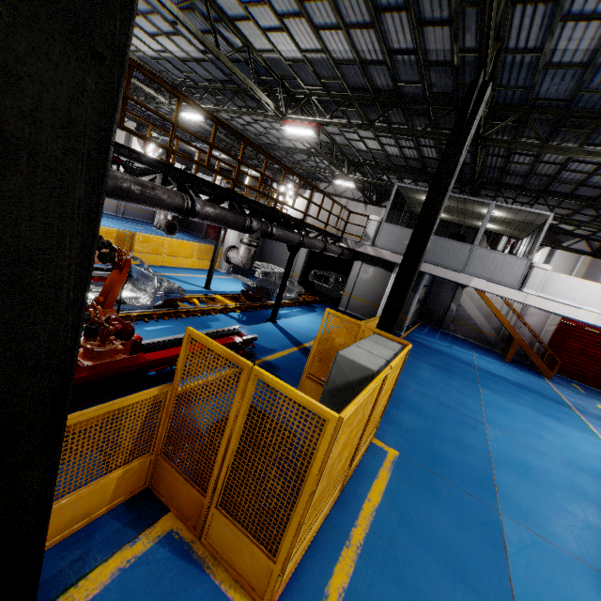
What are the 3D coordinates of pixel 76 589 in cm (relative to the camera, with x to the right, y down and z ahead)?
(-204, 263, 274)

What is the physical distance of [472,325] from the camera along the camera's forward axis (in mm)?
22953

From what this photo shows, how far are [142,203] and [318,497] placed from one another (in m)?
5.50

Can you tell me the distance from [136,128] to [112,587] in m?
35.6

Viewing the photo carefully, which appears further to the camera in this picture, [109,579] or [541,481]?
[541,481]

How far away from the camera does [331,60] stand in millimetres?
9531

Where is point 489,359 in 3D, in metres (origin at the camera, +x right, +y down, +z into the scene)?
(11.82, 3.67, 18.77)

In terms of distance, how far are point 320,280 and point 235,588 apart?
2177cm

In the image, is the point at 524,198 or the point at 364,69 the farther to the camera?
the point at 524,198

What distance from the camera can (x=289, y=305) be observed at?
1598 centimetres

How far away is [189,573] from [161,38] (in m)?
16.2

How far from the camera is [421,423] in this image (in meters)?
7.87

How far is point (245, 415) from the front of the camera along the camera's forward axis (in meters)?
3.10

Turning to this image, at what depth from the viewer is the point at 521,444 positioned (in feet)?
27.8

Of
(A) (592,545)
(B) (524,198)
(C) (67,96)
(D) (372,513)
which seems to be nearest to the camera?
(C) (67,96)

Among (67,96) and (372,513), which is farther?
(372,513)

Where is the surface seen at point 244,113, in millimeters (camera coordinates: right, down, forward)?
(-2548, -8543, 13703)

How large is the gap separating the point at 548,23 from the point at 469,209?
8457 millimetres

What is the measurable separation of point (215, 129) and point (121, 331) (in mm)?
4841

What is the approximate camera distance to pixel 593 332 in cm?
1972

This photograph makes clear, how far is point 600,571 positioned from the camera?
488 centimetres

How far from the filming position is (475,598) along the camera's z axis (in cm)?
380

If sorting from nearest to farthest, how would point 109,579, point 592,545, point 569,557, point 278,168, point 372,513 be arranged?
point 109,579 → point 372,513 → point 569,557 → point 592,545 → point 278,168
